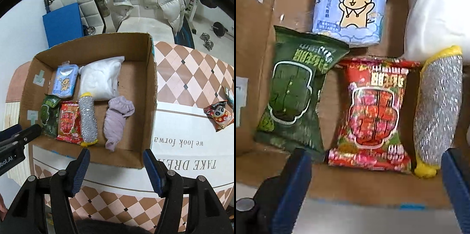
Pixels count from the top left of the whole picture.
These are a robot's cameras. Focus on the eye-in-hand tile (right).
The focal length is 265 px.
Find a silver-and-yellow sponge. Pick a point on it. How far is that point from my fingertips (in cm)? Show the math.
Where the fingertips would meet: pixel (374, 151), depth ≈ 13.1 cm
Silver-and-yellow sponge: pixel (438, 109), depth ≈ 22.7 cm
Forward = object depth − fingertip depth = 22.7 − 13.1 = 9.6 cm
Right of the fingertips ≈ 5.6 cm
Down from the fingertips ≈ -1.2 cm
Straight-line distance = √(forward² + right² + down²) = √(9.6² + 5.6² + (-1.2)²) = 11.2 cm
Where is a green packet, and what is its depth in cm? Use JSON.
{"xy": [296, 92], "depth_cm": 22.9}
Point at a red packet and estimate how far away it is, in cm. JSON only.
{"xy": [373, 114], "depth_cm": 24.5}
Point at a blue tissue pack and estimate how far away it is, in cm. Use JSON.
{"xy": [349, 2], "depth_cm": 25.9}
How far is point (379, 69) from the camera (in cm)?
25.4
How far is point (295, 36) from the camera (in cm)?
24.8
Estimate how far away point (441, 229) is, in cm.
27.3
